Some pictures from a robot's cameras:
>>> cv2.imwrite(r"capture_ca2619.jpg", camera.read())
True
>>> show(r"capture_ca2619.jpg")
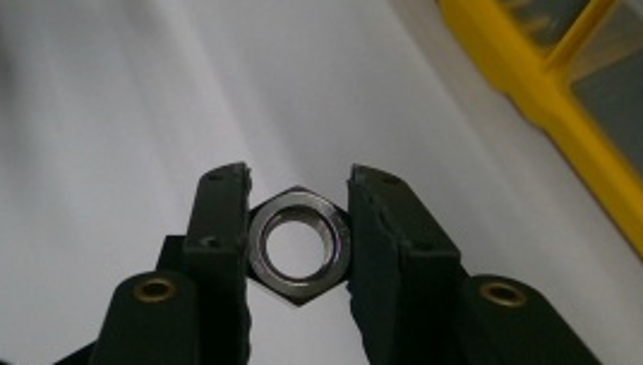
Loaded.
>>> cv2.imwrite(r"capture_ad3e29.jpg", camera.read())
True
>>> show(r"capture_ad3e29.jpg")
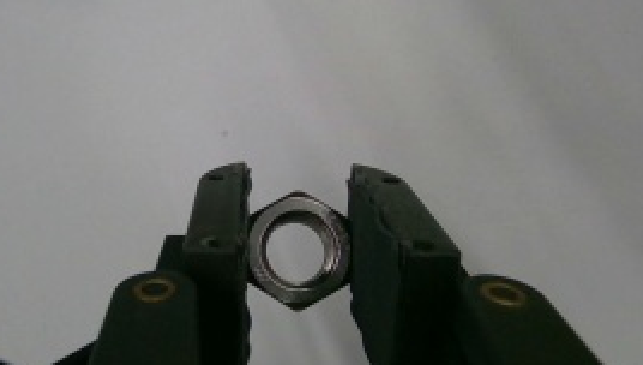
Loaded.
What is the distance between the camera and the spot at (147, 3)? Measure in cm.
17.8 cm
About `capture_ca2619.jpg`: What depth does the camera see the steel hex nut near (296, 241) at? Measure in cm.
24.2 cm
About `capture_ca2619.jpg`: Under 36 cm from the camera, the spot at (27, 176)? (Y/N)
Y
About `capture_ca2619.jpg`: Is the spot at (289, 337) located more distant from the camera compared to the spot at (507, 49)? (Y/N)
N
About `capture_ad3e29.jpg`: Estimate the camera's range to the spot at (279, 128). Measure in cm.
16.6 cm
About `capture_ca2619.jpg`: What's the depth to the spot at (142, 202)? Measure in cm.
24.4 cm
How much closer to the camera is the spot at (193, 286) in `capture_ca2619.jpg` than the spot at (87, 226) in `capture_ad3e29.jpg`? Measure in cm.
8.6 cm
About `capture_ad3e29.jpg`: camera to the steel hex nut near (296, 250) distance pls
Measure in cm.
15.2 cm
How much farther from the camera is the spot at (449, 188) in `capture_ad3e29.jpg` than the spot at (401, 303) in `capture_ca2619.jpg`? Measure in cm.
8.7 cm
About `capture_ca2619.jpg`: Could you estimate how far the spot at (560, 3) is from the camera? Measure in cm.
23.7 cm
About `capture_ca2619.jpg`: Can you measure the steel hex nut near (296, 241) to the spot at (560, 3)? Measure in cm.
15.4 cm
